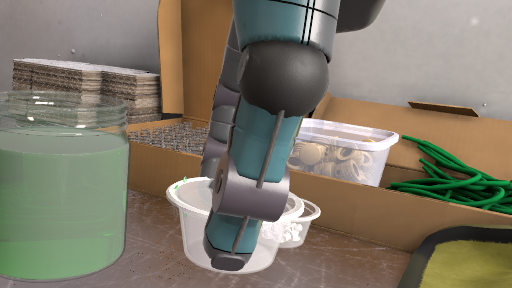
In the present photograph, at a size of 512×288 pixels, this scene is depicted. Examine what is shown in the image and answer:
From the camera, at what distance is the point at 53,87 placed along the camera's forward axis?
0.625 metres

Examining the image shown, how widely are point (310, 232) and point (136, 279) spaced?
17.3 centimetres

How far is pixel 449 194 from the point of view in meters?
0.433

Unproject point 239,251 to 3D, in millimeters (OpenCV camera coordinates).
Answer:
(-6, 41, 179)

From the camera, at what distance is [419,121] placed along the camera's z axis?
54.5 cm

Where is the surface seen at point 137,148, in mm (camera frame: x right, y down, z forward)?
(-122, 5, 484)

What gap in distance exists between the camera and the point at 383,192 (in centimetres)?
40.5

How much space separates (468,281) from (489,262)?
0.031m

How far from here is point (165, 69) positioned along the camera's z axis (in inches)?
24.97

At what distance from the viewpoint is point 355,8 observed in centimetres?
20.7

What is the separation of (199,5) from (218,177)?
0.494m

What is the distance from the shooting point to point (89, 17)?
763mm

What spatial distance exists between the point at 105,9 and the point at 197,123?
25.0cm

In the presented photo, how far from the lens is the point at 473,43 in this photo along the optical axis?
21.03 inches

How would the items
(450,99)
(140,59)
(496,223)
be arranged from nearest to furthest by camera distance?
(496,223) < (450,99) < (140,59)

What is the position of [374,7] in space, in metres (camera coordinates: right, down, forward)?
(0.051, -0.059, 0.204)

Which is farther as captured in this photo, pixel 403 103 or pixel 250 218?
pixel 403 103

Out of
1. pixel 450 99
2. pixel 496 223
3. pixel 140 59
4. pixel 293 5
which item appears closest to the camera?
pixel 293 5

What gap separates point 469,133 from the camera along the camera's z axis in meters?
0.517

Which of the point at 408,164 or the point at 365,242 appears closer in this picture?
the point at 365,242

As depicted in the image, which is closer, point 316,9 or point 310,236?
point 316,9

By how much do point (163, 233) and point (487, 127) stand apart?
367 mm

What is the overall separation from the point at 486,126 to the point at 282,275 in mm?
319
